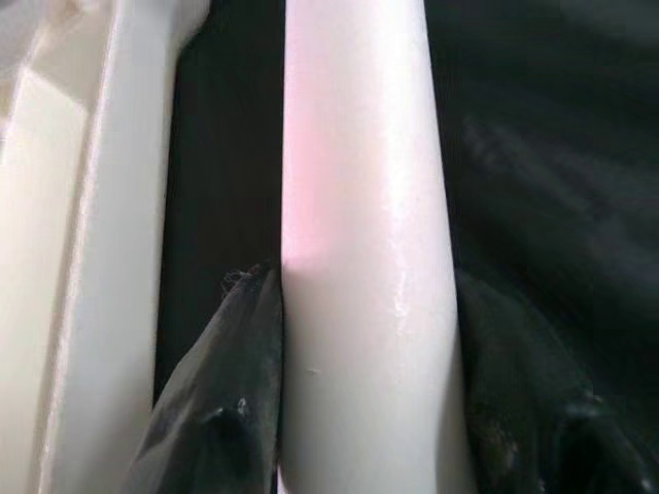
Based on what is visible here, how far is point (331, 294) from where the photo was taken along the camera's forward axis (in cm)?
7.5

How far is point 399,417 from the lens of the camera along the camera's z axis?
6.8 cm

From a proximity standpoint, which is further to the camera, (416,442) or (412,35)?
(412,35)

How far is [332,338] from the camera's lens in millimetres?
73

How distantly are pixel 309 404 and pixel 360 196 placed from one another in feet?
0.127

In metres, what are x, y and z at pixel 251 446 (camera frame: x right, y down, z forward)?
(-0.011, 0.030, 0.061)

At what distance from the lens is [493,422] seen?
0.211 ft

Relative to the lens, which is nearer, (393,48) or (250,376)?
(250,376)

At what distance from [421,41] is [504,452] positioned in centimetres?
8.5

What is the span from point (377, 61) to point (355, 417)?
0.069m

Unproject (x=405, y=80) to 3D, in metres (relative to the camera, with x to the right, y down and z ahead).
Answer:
(0.016, -0.034, 0.088)

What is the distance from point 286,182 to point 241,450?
0.174ft

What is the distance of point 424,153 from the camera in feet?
0.283

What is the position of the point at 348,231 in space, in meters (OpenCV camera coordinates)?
(0.004, -0.002, 0.077)

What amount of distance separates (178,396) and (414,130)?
0.065 m

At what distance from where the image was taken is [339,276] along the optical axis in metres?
0.075

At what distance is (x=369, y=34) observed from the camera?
0.088m

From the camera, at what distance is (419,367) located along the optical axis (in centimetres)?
7.0

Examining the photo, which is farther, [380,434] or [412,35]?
[412,35]

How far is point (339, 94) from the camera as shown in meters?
0.085

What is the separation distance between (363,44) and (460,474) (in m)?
0.083
